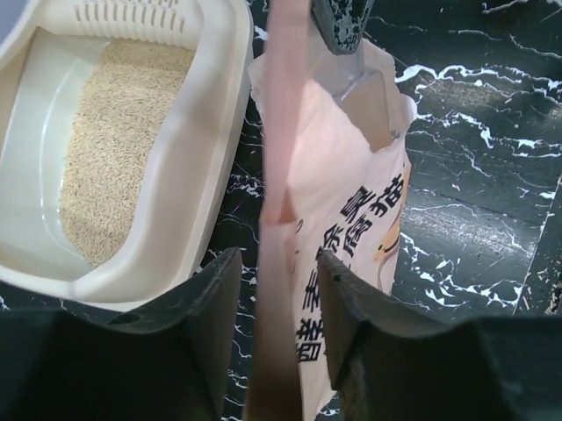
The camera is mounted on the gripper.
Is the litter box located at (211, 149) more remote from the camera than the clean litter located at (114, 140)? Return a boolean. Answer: False
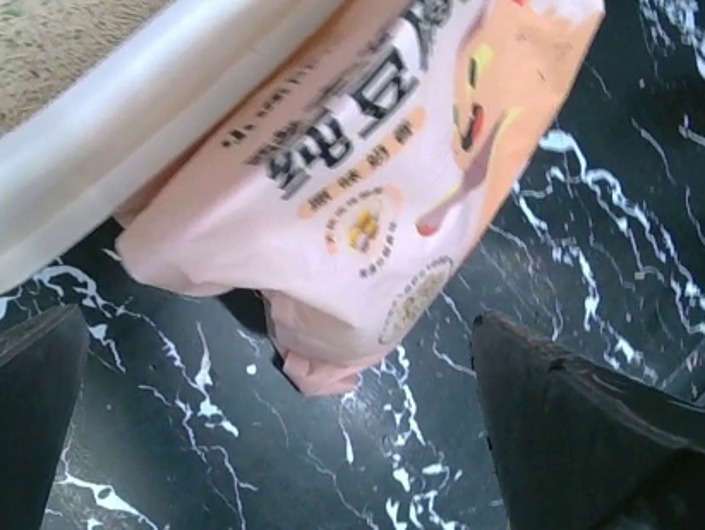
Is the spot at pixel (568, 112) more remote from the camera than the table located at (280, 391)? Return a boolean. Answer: True
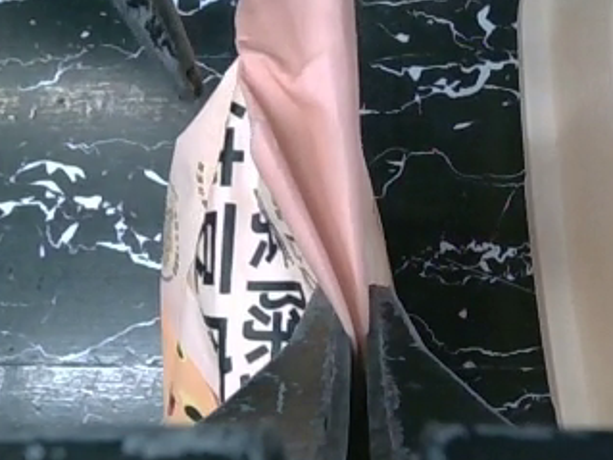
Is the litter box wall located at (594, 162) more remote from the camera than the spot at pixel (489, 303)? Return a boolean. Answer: False
